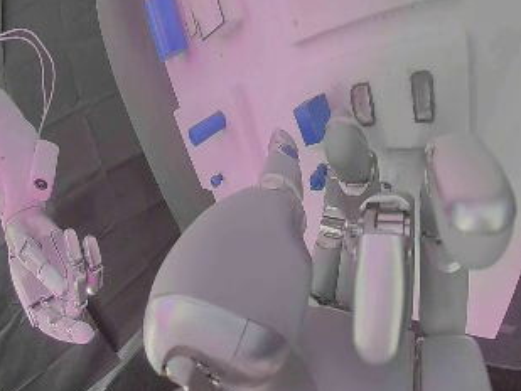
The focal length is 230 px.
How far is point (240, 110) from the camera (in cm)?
21.0
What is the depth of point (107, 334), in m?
0.82
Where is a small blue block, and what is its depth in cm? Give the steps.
Pixel: (314, 115)
Endpoints: (298, 126), (330, 115)
Apparent span = √((330 - 298)² + (126 - 115)²) = 34 px
Real span ≈ 2.3 cm
Distance from the camera = focal length · real span / apparent span = 230 · 2.3 / 34 = 15.6 cm
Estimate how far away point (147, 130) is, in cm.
47.1
